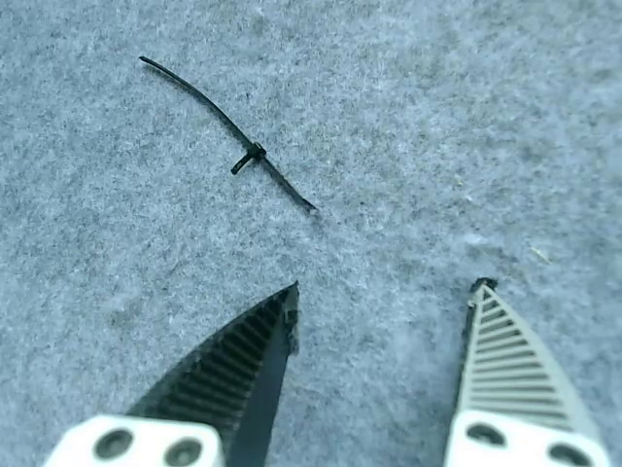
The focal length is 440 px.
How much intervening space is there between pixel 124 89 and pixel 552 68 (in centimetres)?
16.3

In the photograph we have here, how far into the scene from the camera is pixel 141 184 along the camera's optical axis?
175mm

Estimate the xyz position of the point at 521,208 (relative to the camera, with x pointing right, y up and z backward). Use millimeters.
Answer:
(59, 6, -122)

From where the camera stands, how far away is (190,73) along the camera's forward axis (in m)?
0.178

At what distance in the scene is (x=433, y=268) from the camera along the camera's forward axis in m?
0.128

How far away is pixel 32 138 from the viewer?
0.205 m

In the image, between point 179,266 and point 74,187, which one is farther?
point 74,187

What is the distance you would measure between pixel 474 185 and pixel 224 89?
3.93 inches

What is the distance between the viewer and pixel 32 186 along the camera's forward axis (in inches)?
7.84

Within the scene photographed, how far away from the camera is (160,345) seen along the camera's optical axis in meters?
0.156

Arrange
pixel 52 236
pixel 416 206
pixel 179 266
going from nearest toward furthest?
pixel 416 206 → pixel 179 266 → pixel 52 236

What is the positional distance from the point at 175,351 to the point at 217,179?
63 mm

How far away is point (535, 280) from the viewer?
11.8cm

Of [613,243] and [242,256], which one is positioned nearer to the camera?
[613,243]

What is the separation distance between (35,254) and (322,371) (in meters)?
0.137

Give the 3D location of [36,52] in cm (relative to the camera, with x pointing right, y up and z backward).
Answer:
(-13.7, 9.0, -21.9)

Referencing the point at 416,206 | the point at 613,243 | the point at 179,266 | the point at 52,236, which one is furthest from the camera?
the point at 52,236

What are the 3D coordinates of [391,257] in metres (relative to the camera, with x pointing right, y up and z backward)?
(0.025, -0.008, -0.133)

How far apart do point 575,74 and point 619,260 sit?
5.3cm

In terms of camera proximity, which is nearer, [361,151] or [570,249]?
[570,249]

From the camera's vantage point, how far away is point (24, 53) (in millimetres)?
222

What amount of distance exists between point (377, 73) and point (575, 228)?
0.251 feet

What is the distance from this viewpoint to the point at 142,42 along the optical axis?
19.2 centimetres
